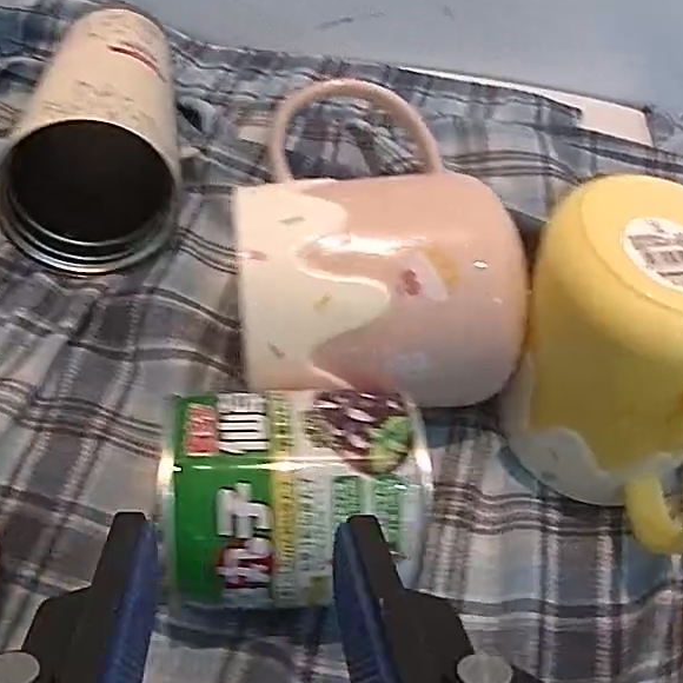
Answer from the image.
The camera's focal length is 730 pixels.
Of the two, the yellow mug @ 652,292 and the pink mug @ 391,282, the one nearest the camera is the yellow mug.
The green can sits 19 cm from the camera.
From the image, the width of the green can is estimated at 7 cm.
